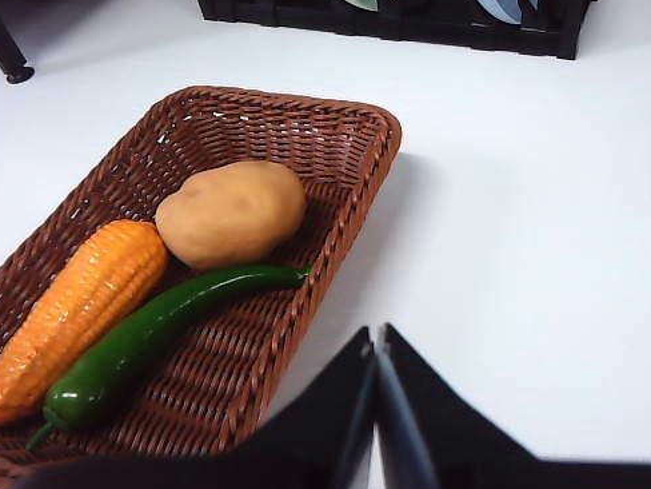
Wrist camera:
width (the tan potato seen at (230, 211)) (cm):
6
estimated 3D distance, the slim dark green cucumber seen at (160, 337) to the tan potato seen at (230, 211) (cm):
8
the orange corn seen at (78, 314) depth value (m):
0.33
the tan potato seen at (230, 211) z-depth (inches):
14
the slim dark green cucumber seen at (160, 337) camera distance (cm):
34
